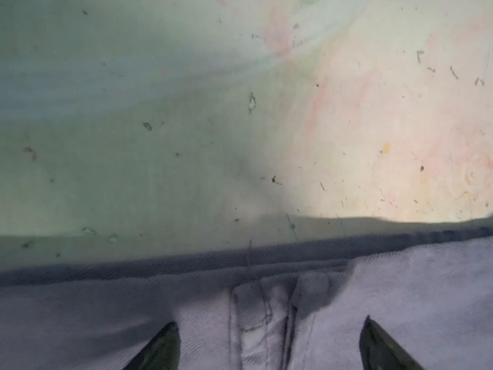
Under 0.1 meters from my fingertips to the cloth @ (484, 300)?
No.
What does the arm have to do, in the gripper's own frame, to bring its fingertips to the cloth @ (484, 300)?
0.161 meters to the right, 0.059 meters down, 0.055 meters forward.
